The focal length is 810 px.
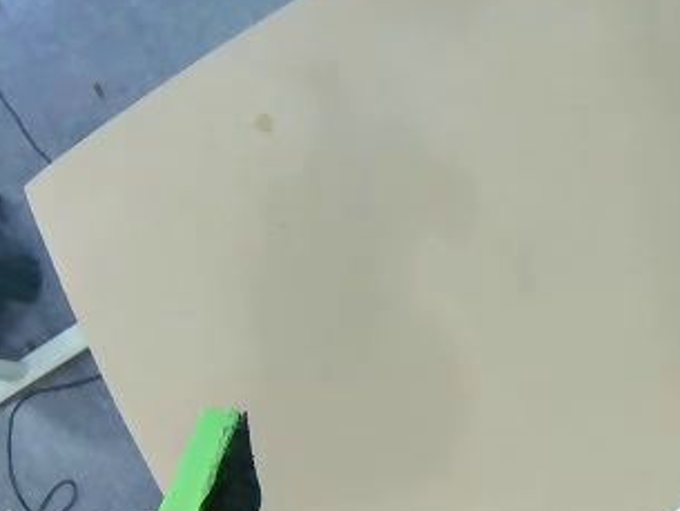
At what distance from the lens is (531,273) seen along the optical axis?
2.236ft

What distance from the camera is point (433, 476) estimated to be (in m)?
0.667

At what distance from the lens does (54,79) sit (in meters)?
1.920

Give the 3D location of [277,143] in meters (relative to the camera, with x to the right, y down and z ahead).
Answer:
(-0.060, -0.104, 0.762)

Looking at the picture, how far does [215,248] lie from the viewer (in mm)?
755

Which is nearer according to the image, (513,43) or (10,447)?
(513,43)

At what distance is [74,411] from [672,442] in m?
1.433

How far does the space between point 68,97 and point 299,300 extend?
140.1 cm

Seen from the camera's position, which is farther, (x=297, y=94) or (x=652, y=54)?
(x=297, y=94)

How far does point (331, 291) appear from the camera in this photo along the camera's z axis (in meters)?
0.721

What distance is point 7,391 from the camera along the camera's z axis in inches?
68.77

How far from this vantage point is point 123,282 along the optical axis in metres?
0.770

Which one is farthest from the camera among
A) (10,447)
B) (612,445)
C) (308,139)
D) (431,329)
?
(10,447)

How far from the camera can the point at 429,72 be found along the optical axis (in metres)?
0.742

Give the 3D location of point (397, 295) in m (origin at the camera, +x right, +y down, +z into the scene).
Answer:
(0.050, 0.035, 0.706)

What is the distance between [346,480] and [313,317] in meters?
0.146

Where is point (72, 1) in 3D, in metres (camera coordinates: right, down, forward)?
(-0.711, -0.638, 1.959)

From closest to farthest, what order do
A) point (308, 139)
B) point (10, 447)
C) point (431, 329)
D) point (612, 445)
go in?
point (612, 445) < point (431, 329) < point (308, 139) < point (10, 447)

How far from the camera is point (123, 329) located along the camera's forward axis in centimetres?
76.0

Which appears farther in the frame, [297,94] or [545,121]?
[297,94]

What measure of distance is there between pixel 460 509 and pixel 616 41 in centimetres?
44.7

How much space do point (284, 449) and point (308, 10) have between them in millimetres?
422

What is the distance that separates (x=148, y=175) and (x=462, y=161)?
12.16 inches
